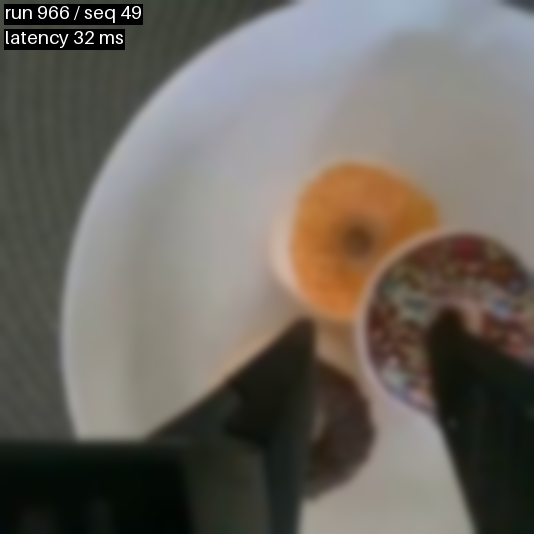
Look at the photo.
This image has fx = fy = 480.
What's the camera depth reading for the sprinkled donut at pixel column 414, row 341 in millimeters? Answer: 117
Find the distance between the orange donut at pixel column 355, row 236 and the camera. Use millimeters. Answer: 133
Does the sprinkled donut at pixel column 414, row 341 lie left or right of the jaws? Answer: right
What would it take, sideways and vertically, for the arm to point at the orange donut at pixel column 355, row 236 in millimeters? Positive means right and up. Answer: (-1, +17)
